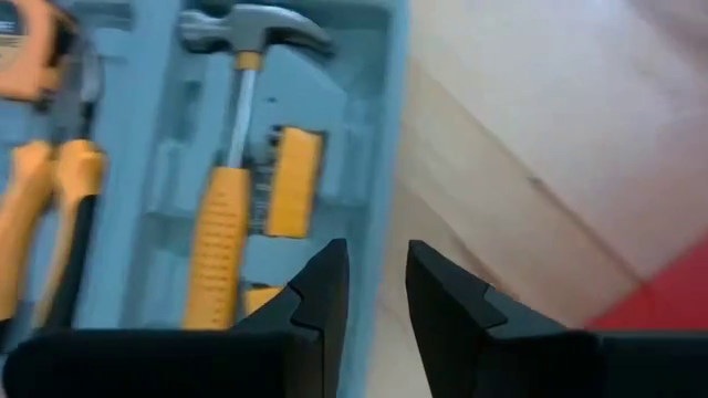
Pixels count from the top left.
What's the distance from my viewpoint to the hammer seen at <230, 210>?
The hammer seen at <230, 210> lies at roughly 16.4 cm from the camera.
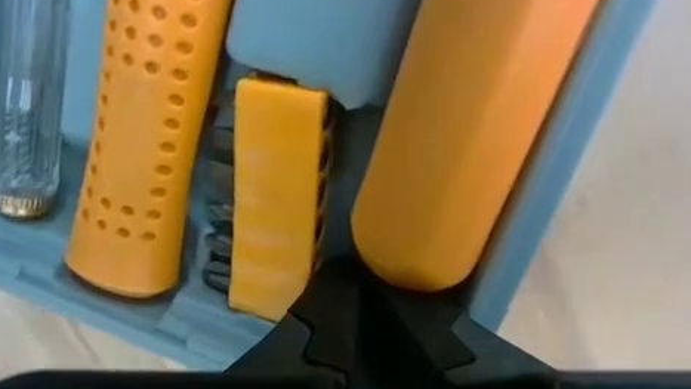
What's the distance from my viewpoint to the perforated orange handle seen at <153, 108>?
The perforated orange handle seen at <153, 108> lies at roughly 9.2 cm from the camera.
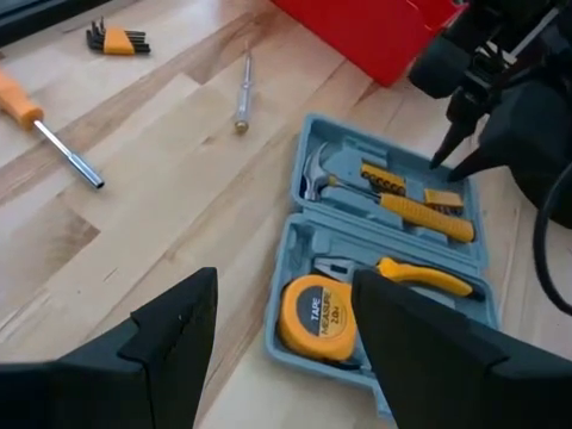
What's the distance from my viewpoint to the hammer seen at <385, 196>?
The hammer seen at <385, 196> lies at roughly 37.8 cm from the camera.
